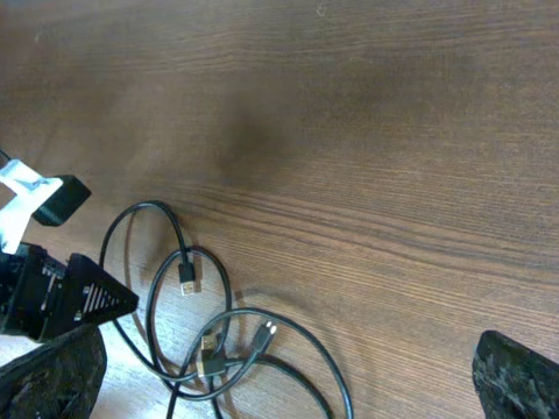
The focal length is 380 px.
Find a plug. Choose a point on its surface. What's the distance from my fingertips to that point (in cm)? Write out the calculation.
Where the fingertips would meet: pixel (291, 348), depth: about 9.5 cm
Plug: pixel (211, 362), depth: about 34.9 cm
Forward = object depth - fingertip depth = 34.9 - 9.5 = 25.4 cm
Right of the fingertips: about -7.5 cm
Down from the fingertips: about 10.7 cm
Straight-line distance = sqrt(forward^2 + right^2 + down^2) = sqrt(25.4^2 + (-7.5)^2 + 10.7^2) = 28.6 cm
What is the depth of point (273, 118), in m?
0.374
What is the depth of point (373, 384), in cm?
29.2
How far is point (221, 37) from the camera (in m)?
0.425
